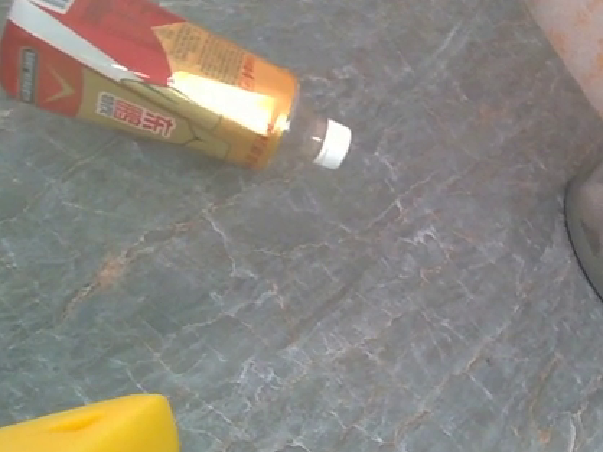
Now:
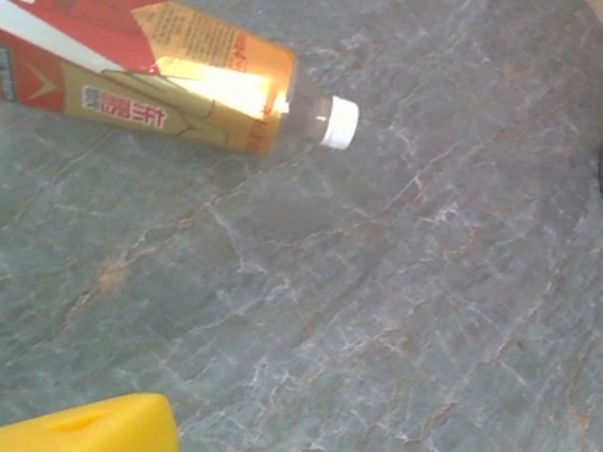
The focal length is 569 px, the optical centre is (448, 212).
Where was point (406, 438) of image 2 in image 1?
[380, 441]
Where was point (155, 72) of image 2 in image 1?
[170, 85]
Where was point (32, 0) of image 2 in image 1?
[64, 11]
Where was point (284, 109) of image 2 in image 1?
[285, 127]
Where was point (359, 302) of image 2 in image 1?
[342, 312]
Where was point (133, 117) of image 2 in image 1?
[143, 125]
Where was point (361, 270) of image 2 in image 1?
[344, 282]
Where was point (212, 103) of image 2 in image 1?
[220, 117]
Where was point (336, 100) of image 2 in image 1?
[331, 123]
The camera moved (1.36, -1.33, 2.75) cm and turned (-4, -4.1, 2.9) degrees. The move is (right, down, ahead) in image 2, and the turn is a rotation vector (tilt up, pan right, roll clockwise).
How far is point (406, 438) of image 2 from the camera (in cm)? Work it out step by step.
Match in image 1: (380, 441)
Lens distortion: small
Without the rotation = (380, 441) rotated by (4, 4.1, -2.9) degrees = (433, 397)
Parallax in y = 397 - 438 = -41 px
Pixels from centre = 397 - 212 = 185 px
Depth = (focal length × move down - pixels from centre × move ahead) / parallax = (569 × (-1.33) - 185 × 2.75) / (-41) = (-756.77 - 508.75) / (-41) = -1265.52 / (-41) = 30.9 cm
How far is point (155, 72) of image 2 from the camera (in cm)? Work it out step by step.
Match in image 1: (170, 85)
Lens distortion: small
Without the rotation = (170, 85) rotated by (4, 4.1, -2.9) degrees = (208, 61)
Parallax in x = 208 - 155 = 53 px
Pixels from centre = 208 - 448 = -240 px
Depth = (focal length × move right - pixels from centre × move ahead) / parallax = (569 × 1.36 - (-240) × 2.75) / 53 = (773.84 - (-660)) / 53 = 1433.84 / 53 = 27.1 cm
